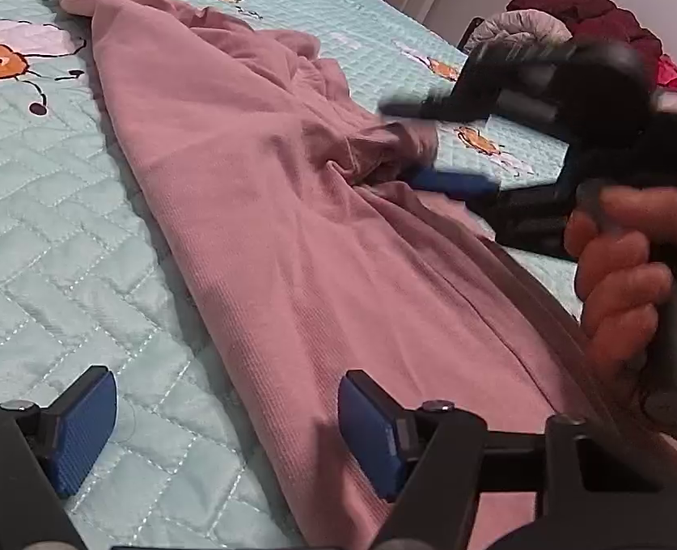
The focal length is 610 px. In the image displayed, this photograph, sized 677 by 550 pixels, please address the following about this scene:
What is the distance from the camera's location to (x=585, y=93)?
0.760ft

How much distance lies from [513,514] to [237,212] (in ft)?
0.462

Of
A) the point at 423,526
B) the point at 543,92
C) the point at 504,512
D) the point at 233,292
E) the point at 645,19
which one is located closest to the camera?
the point at 423,526

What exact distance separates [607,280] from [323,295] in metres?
0.110

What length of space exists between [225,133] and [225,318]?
0.356 ft

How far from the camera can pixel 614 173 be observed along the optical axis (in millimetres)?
244

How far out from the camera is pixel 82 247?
18.7 centimetres

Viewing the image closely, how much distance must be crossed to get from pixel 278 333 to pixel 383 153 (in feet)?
0.514

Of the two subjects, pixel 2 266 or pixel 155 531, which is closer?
pixel 155 531

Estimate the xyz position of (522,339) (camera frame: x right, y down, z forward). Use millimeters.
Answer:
(80, 28, 250)

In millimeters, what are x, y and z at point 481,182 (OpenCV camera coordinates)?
(79, -49, 318)

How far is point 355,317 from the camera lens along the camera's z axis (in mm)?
211

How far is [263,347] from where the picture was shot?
0.577 feet

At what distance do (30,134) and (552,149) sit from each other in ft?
2.611

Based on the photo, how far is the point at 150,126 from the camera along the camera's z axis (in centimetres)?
25.5

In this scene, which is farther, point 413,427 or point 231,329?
point 231,329

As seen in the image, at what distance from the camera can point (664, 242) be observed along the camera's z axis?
0.211 m

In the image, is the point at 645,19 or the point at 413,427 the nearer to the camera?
the point at 413,427

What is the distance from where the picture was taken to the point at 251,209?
22.4 centimetres

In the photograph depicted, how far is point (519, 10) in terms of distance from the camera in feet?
5.856

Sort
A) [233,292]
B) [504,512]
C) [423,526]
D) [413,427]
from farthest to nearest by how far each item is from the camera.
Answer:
[233,292] → [504,512] → [413,427] → [423,526]

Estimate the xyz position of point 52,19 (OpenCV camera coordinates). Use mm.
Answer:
(-186, -172, 343)

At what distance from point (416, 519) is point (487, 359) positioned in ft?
0.538
